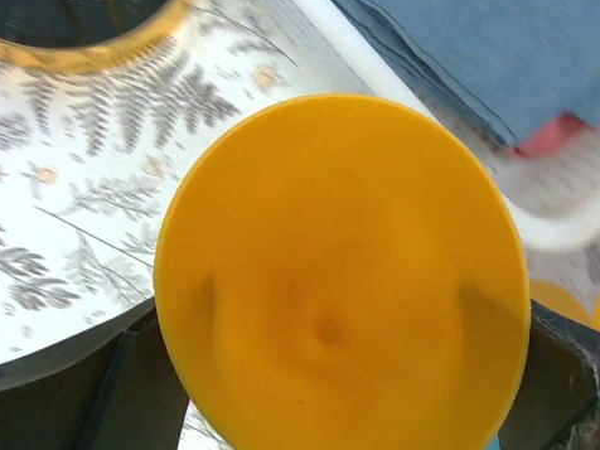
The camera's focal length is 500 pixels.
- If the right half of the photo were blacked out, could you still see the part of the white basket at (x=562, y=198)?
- no
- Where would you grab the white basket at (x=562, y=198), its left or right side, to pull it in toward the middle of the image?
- left
